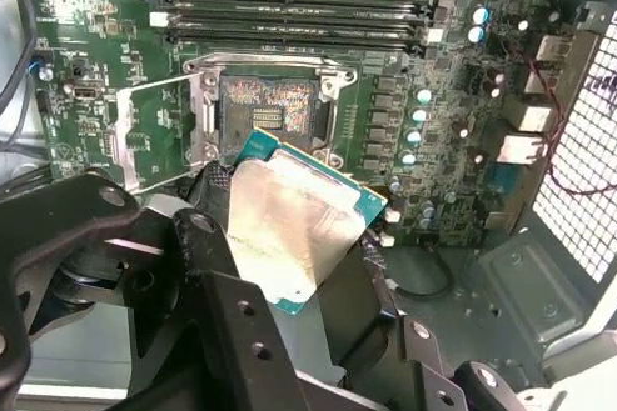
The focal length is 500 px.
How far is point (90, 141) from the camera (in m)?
0.321
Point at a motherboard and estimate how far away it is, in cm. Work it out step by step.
Pixel: (381, 65)
Opposite edges: (36, 102), (545, 102)
Size in the image = 545 - 36 = 509 px
Actual size ≈ 29.8 cm
Distance from the camera = focal length · actual size / size in the image = 500 · 29.8 / 509 = 29.3 cm
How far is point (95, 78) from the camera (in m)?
0.298
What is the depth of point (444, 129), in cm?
31.1
